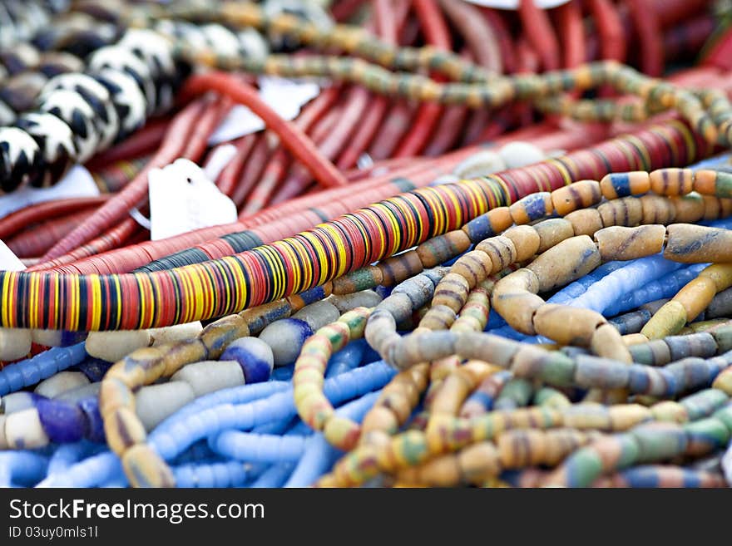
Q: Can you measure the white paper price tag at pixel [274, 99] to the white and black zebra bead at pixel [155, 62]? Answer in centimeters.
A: 4.3 centimetres
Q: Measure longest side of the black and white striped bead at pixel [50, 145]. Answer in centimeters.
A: 2.1 centimetres
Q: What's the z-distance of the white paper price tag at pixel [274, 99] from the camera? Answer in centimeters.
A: 44.0 centimetres
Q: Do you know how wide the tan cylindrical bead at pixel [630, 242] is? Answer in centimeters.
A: 0.9 centimetres
